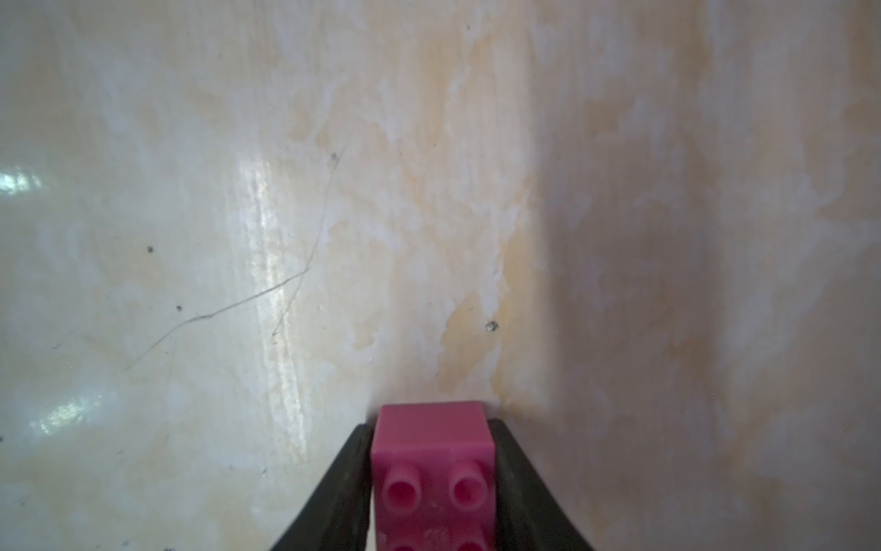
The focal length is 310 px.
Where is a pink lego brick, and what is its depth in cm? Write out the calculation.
Position in the image: (432, 454)
Edges: (373, 477), (494, 476)
Size in pixels = sqrt((494 - 373)^2 + (477 - 476)^2) = 121 px
True size: about 3.0 cm
Depth = focal length * true size / size in pixels = 310 * 3.0 / 121 = 7.7 cm
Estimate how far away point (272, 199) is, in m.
0.09
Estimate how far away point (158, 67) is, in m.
0.08
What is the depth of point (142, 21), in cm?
8.3
